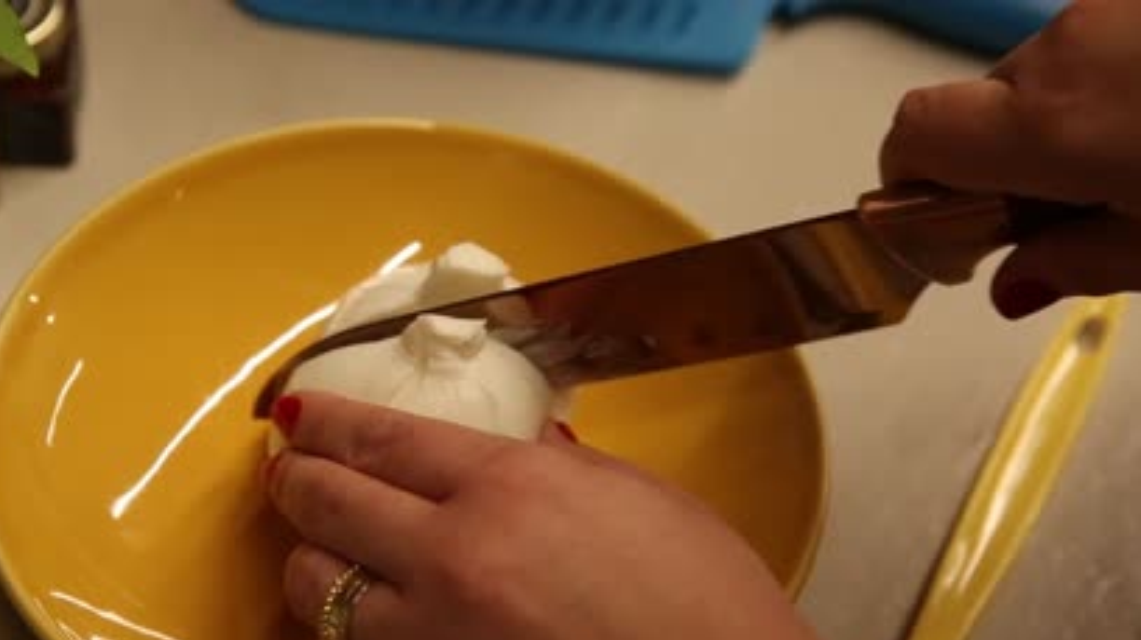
Input: Estimate the camera's range to the yellow utensil handle located at [1008, 498]. Give it in centimetres.
Output: 84.6 centimeters.
Input: Estimate the camera's range to the knife handle located at [957, 224]. Give it in centimetres.
Output: 72.6 centimeters.
Input: How far is the gold ring located at [342, 607] from me, looking through this camera in centimetres?
Output: 72.4 centimeters.
Input: Tell me how far it is between the gold ring located at [342, 607] and the yellow utensil handle located at [1008, 498]. Give it in centimetres.
Output: 23.1 centimeters.
Input: Hey, how wide's the knife handle located at [957, 224] in centimetres?
Output: 2.4 centimeters.
